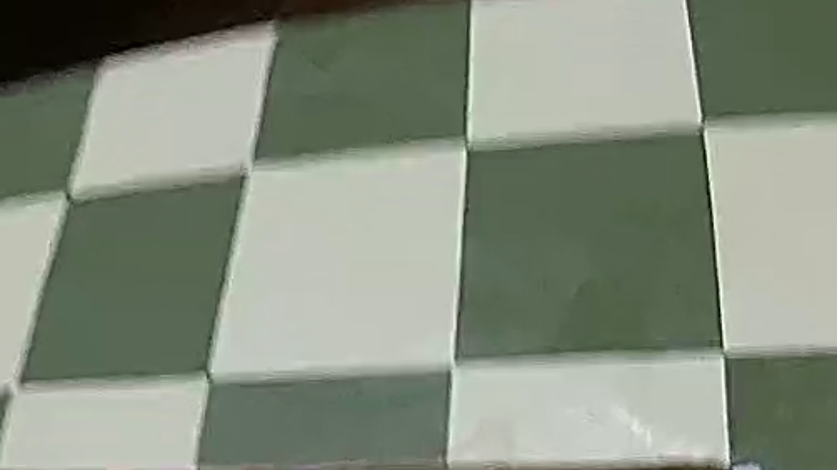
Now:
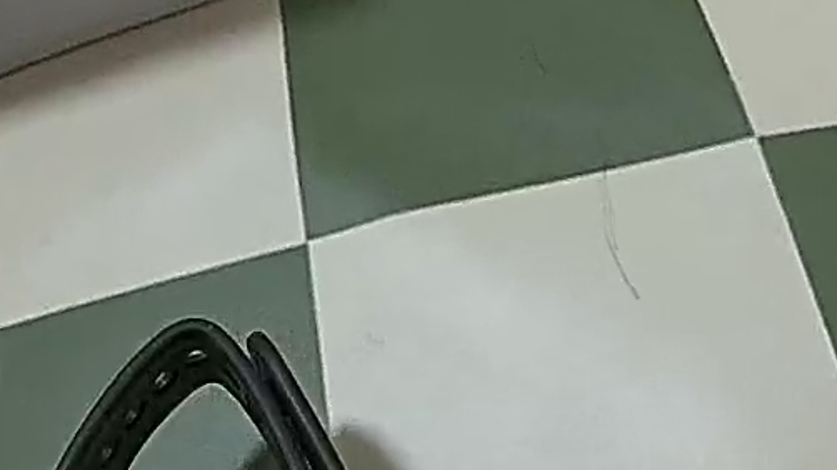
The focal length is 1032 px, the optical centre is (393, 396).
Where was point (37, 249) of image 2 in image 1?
out of view
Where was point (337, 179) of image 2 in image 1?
out of view
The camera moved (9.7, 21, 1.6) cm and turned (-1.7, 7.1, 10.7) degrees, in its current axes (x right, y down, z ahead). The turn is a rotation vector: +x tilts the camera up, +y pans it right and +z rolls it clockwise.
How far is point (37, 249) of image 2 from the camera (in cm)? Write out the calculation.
Match in image 1: out of view, so can't triangulate
Depth ≈ 18.0 cm
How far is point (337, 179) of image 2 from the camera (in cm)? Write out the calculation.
Match in image 1: out of view, so can't triangulate
Depth ≈ 17.0 cm
